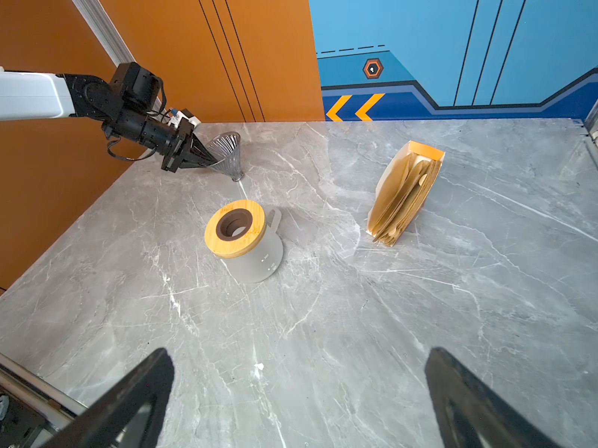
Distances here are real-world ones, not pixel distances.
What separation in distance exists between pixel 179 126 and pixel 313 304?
41.8cm

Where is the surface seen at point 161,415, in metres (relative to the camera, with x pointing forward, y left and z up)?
(0.090, 0.047, -0.062)

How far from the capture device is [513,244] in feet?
1.243

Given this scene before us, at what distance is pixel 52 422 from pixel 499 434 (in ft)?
1.857

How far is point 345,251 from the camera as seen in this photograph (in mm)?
438

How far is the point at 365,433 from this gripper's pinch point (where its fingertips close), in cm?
27.4

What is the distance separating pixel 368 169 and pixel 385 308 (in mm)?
291

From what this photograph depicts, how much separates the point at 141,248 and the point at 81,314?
0.487ft

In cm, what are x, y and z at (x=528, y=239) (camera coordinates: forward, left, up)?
(37.8, -34.9, -2.2)

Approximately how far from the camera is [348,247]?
0.442 m

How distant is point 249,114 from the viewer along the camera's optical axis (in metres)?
0.798

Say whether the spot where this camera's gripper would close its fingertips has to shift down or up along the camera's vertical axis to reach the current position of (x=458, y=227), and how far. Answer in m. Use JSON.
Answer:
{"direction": "up", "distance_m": 0.043}

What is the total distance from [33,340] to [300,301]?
0.502 metres

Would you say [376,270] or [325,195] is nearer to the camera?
[376,270]

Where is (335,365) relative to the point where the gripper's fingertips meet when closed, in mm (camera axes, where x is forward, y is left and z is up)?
(243, -48, -128)

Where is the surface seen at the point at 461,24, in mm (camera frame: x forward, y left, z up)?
(480, -319, 368)

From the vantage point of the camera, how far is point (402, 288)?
37.7 cm

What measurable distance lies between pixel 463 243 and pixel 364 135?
33.8 centimetres

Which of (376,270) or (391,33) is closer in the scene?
(376,270)

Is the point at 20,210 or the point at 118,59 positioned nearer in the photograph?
the point at 20,210

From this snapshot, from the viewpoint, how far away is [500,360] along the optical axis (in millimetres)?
302

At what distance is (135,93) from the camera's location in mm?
469

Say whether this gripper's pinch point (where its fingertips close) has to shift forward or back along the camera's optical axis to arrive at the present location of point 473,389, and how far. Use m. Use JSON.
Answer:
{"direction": "back", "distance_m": 0.023}

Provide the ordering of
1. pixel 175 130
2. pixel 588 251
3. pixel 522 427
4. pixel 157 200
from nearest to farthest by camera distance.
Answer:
1. pixel 522 427
2. pixel 588 251
3. pixel 175 130
4. pixel 157 200

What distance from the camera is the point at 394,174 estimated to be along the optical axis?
15.20 inches

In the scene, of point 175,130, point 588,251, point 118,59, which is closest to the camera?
point 588,251

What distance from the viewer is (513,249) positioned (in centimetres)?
37.5
